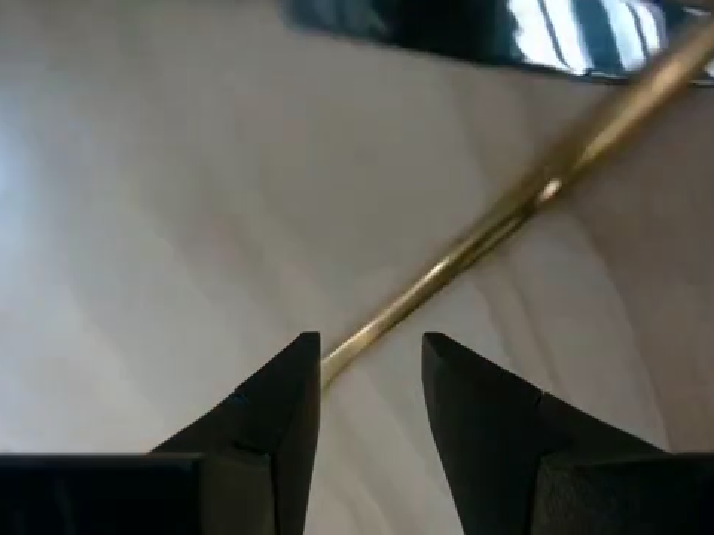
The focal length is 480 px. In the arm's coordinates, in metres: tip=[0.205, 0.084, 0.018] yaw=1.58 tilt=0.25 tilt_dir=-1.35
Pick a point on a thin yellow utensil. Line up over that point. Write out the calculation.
Thin yellow utensil: at (507, 208)
Going straight down, the gripper lands at: (391, 311)
Offset right in the image ≈ 0.026 m
Offset up in the image ≈ 0.030 m
Image right, in the arm's axes = (cos(yaw), sin(yaw)) = (cos(1.58), sin(1.58)) = (-0.009, 1.000)
Image up, in the arm's axes = (-sin(yaw), cos(yaw)) = (-1.000, -0.009)
Move = offset right * image right + offset up * image up = 0.026 * (-0.009, 1.000) + 0.030 * (-1.000, -0.009) = (-0.030, 0.026) m
Goal = tip + move = (0.205, 0.084) + (-0.030, 0.026) = (0.175, 0.110) m
Length of the move = sqrt((-0.030)^2 + 0.026^2) = 0.040 m
Lined up to begin with (within 0.02 m)? 0.040 >= 0.02, so no
